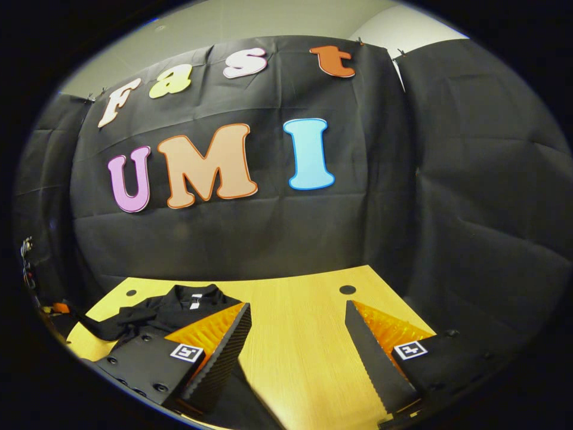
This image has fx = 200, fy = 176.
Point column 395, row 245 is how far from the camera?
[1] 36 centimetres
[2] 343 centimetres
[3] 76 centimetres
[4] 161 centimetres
3
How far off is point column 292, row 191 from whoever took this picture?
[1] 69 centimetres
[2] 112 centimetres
1
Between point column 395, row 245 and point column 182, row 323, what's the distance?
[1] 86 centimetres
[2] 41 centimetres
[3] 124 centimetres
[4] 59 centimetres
1
